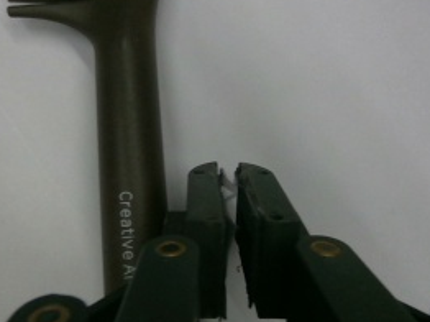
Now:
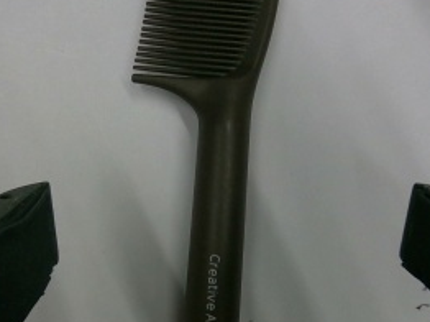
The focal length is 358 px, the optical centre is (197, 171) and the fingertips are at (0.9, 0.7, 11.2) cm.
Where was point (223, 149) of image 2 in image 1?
[122, 70]
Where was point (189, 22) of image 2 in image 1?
out of view
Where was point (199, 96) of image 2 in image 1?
[89, 18]
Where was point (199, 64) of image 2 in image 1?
out of view
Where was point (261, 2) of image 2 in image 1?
out of view
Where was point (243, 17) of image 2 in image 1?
out of view
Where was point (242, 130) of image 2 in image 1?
[142, 46]
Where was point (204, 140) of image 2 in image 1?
[101, 66]
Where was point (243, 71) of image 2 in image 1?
out of view
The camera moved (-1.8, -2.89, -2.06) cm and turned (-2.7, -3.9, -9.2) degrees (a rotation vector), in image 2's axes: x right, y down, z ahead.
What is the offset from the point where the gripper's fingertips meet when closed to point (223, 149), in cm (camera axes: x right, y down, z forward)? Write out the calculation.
In image 1: (122, 70)
Lens distortion: small
Corrected for the turn = (122, 70) rotated by (2.7, 3.9, 9.2) degrees = (165, 44)
Shift in y = 44 - 149 = -105 px
Pixels from centre = 44 - 171 = -127 px
Depth = (focal length · move down - pixels from centre · move ahead) / shift = (358 · (-2.89) - (-127) · (-2.06)) / (-105) = (-1034.62 - 261.62) / (-105) = -1296.24 / (-105) = 12.3 cm
Right of the camera = (x - centre x) · depth / focal length = (223 - 197) · 12.3 / 358 = 0.9 cm
Down from the camera = (y - centre y) · depth / focal length = (149 - 171) · 12.3 / 358 = -0.8 cm
From the fingertips = (right, down, depth) - fingertips = (0.9, -0.8, 12.3) - (0.9, 0.7, 11.2) = (0.0, -1.5, 1.1) cm
Between the fingers? maybe
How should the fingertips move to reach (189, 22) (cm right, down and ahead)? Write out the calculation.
In image 1: out of view, so can't triangulate
Depth by eye ≈ 13.6 cm
Right of the camera = (x - centre x) · depth / focal length = (189 - 197) · 13.6 / 358 = -0.3 cm
Down from the camera = (y - centre y) · depth / focal length = (22 - 171) · 13.6 / 358 = -5.7 cm
From the fingertips = (right, down, depth) - fingertips = (-0.3, -5.7, 13.6) - (0.9, 0.7, 11.2) = (-1.2, -6.4, 2.4) cm
Between the fingers? no
